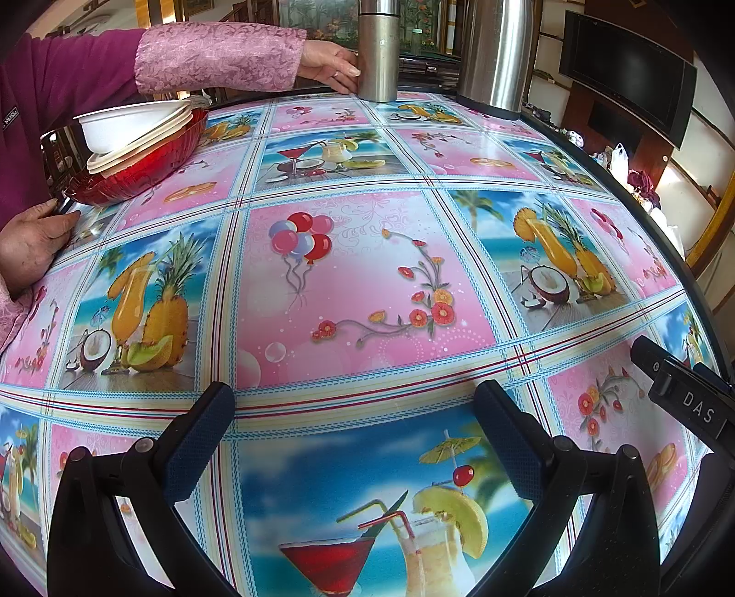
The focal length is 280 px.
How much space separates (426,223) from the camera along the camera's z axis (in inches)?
6.84

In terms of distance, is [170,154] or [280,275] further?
[170,154]

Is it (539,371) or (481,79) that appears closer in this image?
(539,371)

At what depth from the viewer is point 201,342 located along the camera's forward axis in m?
0.125

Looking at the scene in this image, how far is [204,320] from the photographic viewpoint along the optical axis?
5.23 inches

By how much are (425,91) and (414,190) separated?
1.351 ft

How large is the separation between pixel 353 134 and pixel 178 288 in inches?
9.13

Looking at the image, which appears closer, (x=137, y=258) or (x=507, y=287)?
(x=507, y=287)

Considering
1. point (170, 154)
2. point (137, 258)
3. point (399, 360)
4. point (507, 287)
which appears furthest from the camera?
point (170, 154)

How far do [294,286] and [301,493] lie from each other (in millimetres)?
99

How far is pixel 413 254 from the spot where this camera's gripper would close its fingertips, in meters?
0.075

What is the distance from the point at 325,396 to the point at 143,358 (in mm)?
101

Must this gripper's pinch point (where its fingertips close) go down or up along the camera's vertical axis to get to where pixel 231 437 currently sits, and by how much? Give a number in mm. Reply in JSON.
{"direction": "down", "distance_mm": 22}

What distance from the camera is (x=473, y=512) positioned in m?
0.081

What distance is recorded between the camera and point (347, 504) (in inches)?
3.39

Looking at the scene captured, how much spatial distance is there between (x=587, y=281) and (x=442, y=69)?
6.262 feet

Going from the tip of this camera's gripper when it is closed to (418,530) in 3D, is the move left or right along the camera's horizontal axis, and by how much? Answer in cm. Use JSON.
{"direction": "right", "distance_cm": 2.5}

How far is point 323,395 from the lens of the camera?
0.112 meters

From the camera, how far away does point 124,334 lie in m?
0.128

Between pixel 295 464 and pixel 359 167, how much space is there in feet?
0.705

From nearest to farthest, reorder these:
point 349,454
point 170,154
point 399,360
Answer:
point 349,454 → point 399,360 → point 170,154

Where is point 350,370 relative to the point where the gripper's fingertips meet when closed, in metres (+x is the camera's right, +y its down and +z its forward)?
(-0.001, -0.005, -0.012)

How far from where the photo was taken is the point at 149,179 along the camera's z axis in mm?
213

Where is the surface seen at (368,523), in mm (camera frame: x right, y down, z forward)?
(6, 82, 82)

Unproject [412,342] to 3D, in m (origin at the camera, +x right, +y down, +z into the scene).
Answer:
(0.027, 0.019, 0.126)

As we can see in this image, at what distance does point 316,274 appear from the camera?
0.488 feet

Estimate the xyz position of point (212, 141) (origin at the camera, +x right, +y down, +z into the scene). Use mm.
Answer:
(-178, -201, 284)
